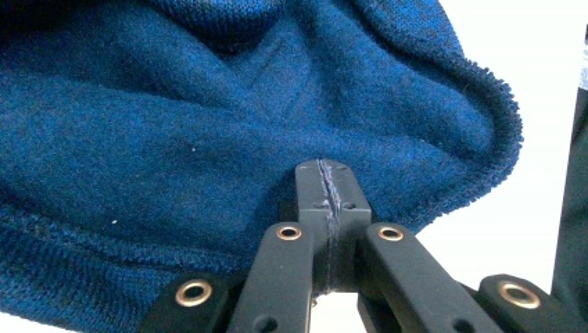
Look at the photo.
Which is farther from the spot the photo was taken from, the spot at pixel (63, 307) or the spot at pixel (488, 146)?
the spot at pixel (488, 146)
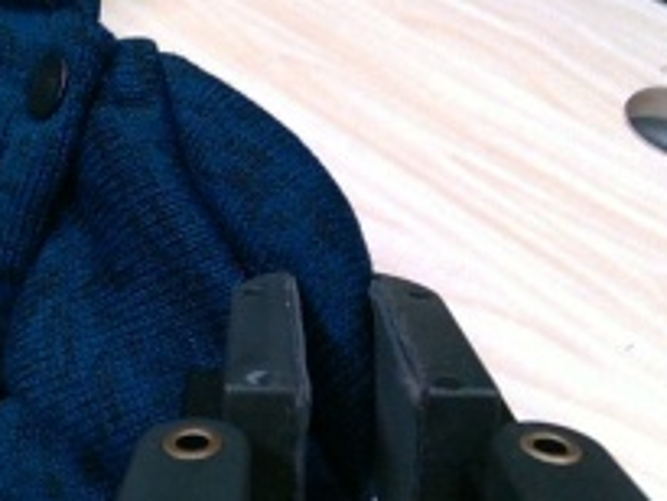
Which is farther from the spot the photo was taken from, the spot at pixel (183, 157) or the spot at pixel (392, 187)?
the spot at pixel (392, 187)
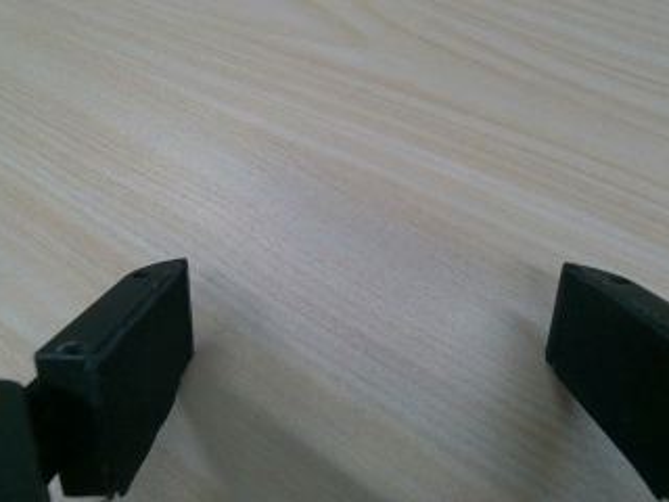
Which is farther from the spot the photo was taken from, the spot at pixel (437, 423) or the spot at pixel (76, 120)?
the spot at pixel (76, 120)
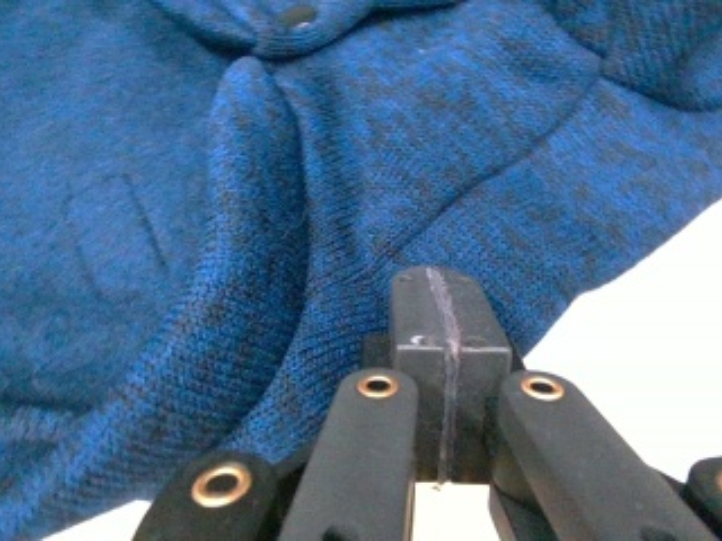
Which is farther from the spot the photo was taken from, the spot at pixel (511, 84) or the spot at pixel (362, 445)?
the spot at pixel (511, 84)
